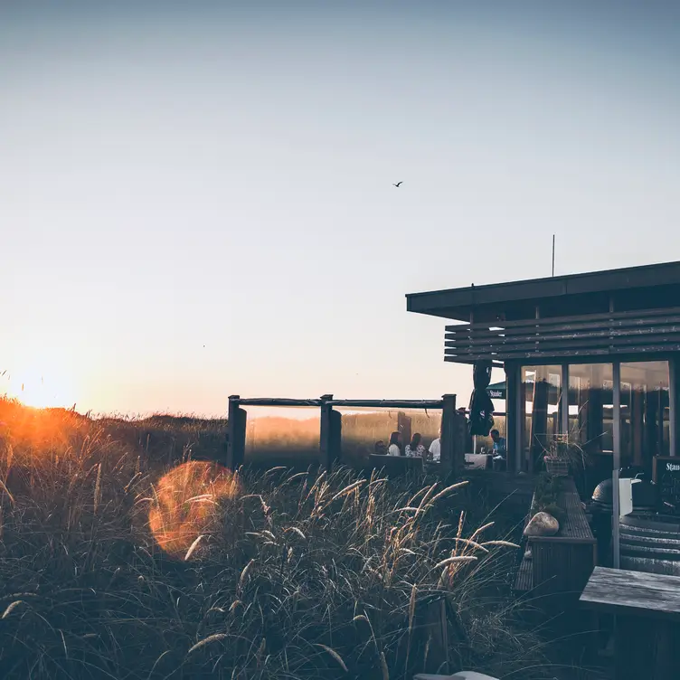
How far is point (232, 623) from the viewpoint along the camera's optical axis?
11.9ft

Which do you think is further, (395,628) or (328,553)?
(328,553)

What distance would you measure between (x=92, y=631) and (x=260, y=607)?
83 centimetres

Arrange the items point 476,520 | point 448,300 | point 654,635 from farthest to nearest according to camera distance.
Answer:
point 448,300 → point 476,520 → point 654,635

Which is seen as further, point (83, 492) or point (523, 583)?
point (523, 583)

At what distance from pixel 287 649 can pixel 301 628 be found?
0.41 ft

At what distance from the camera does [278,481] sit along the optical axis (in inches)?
407

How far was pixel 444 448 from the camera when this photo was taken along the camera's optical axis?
10.3 meters

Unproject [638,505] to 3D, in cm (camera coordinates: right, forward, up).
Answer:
(390, 959, -216)

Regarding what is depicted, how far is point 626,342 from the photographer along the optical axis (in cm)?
1141

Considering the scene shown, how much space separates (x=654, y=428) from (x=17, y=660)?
11.3m

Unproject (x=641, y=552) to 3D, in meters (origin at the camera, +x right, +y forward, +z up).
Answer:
(3.30, 8.03, -2.32)

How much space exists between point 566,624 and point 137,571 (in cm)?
385

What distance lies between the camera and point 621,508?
8.80m

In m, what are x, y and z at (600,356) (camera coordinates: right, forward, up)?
(4.37, 12.31, -0.28)

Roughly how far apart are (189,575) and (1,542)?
1069 mm

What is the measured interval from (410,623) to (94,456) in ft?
15.6

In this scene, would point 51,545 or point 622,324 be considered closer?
point 51,545

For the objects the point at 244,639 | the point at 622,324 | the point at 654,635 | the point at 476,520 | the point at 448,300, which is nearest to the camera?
the point at 244,639

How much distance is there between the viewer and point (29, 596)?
11.5 ft

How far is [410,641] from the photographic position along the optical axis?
3699mm

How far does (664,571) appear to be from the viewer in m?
7.50

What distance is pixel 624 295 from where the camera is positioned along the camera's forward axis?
1246 cm
